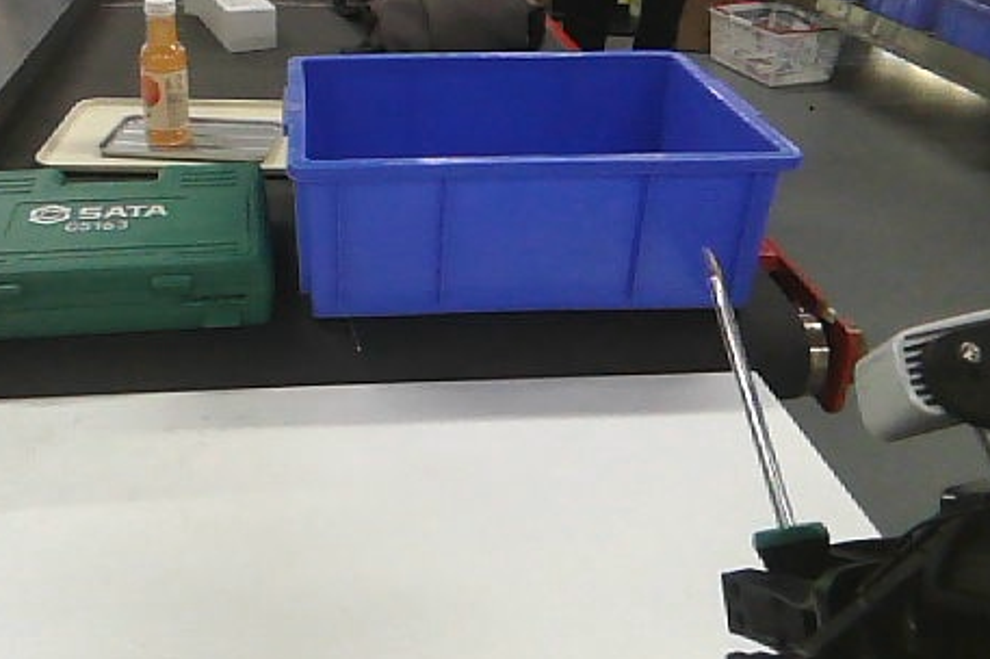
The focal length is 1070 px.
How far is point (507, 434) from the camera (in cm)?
96.0
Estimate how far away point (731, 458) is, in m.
0.932
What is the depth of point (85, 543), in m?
0.837
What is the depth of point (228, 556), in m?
0.822
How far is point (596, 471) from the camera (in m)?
0.916
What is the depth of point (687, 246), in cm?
102.6
